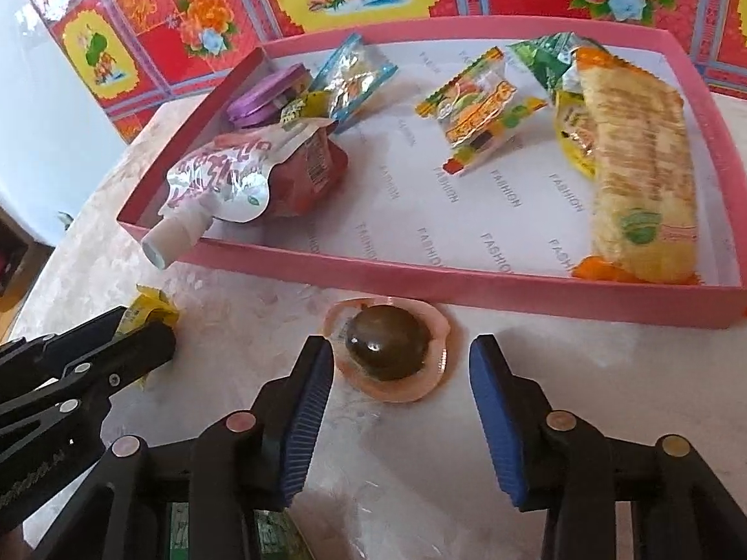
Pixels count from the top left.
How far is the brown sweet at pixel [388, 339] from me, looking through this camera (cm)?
Somewhere near 12.5 cm.

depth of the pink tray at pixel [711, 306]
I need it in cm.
Maybe 9.8 cm.

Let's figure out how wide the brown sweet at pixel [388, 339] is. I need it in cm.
I'd estimate 2.8 cm.

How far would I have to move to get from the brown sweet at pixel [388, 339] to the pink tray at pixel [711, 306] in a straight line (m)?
I get 0.107 m.

